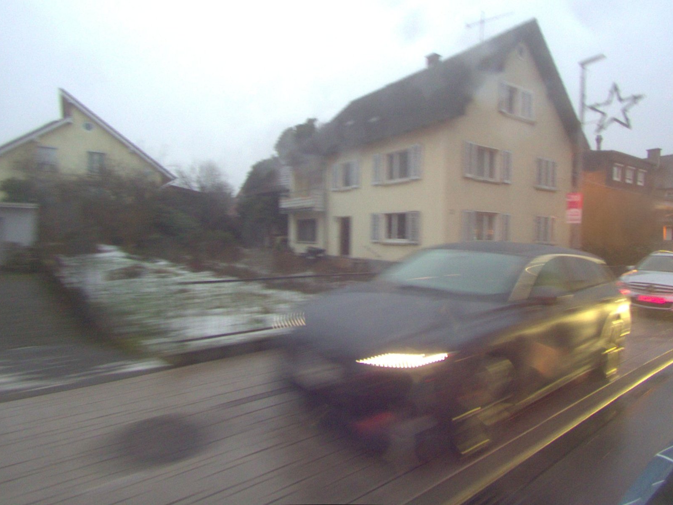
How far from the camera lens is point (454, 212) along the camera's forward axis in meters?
15.2

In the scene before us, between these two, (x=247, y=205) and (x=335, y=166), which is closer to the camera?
(x=335, y=166)

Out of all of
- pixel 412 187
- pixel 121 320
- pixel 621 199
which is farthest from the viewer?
pixel 621 199

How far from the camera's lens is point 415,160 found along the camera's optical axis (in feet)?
52.9

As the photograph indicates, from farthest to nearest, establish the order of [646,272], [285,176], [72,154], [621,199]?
1. [72,154]
2. [285,176]
3. [621,199]
4. [646,272]

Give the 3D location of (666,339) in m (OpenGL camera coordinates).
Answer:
(7.05, -1.78, -8.97)

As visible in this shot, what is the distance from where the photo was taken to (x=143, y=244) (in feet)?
73.9

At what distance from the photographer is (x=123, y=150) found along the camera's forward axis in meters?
37.1

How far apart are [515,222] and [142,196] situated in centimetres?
1949

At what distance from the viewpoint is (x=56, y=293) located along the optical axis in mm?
11834

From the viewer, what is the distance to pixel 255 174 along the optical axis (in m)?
30.2

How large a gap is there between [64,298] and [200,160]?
23.2 meters

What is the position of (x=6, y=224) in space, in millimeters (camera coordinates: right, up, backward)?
(-14868, 1201, -18752)

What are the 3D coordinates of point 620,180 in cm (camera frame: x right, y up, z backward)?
(1554, 377, -2284)

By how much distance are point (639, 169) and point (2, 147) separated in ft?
145

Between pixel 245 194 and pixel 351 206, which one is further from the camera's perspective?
pixel 245 194

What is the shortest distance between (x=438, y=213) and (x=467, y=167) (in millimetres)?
1994

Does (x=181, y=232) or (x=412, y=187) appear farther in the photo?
(x=181, y=232)

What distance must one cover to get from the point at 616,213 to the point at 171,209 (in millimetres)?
25288

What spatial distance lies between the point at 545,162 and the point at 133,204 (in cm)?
2124

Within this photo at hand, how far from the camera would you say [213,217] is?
32.8m

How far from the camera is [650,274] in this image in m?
9.31

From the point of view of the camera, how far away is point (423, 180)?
15948 mm
